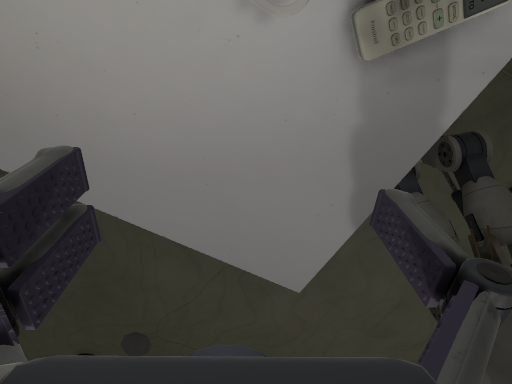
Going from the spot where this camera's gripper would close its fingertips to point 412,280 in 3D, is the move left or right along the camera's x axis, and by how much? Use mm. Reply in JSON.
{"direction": "right", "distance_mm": 62}

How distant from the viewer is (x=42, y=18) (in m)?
0.303

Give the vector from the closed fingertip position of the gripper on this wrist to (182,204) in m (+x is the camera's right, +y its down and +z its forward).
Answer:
(-0.090, 0.013, 0.279)

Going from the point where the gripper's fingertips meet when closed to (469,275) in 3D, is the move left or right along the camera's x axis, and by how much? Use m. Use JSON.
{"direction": "right", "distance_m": 0.068}

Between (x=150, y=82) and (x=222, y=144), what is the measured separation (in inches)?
4.08

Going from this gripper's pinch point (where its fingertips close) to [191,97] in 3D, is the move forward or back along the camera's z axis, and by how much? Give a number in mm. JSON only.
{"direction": "forward", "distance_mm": 211}

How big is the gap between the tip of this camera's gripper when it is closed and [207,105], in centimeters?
24.4

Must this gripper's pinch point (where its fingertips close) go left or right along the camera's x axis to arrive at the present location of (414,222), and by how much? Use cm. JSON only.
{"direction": "right", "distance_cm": 6.5}

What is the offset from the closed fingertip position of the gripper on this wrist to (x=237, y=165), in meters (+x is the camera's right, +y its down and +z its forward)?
(-0.015, -0.037, 0.254)

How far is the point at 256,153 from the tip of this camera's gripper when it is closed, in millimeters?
252

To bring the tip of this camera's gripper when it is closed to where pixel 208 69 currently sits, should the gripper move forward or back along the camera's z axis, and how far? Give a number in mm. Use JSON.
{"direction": "forward", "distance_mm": 198}

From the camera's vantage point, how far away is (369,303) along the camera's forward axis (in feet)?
5.301

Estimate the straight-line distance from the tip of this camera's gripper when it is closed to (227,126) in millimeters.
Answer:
244

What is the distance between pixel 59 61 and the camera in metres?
0.322

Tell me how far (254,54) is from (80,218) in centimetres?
26.4

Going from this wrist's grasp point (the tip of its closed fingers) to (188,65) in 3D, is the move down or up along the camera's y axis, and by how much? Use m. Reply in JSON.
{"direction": "up", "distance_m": 0.139}

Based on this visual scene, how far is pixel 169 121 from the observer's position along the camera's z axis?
0.356 meters

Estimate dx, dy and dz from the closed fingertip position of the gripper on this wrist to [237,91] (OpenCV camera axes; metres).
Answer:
(-0.012, -0.116, 0.210)

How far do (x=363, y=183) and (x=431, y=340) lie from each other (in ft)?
1.159

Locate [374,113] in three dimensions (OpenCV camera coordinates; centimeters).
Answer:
(13.8, -9.2, 35.9)
